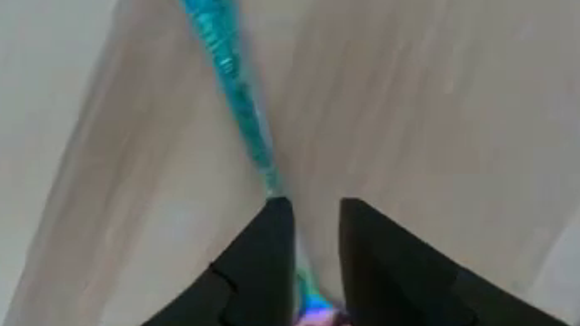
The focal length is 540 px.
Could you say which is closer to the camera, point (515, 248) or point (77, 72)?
point (77, 72)

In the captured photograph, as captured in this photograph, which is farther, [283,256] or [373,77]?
[373,77]

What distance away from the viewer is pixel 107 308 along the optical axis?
156 millimetres

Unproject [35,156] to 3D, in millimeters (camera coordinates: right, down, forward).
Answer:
(-68, -2, 143)

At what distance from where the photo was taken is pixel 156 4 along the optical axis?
13.5 centimetres

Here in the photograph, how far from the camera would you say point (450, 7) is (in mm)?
143

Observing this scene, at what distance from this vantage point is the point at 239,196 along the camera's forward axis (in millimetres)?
151

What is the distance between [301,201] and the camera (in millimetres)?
153

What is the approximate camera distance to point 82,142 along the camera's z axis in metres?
0.143

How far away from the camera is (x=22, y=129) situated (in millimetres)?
141

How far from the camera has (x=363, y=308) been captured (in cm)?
8.9

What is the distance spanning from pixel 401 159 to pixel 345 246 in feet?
0.196

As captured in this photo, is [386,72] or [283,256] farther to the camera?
[386,72]

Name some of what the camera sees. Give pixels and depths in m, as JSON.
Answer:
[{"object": "teal-handled spoon", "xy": [208, 12], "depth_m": 0.136}]

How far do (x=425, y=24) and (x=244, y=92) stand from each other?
0.051 metres

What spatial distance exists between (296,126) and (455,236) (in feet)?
0.188

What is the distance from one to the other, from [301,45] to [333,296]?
0.073m

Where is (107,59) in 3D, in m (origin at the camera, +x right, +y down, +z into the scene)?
(-0.048, -0.027, 0.138)
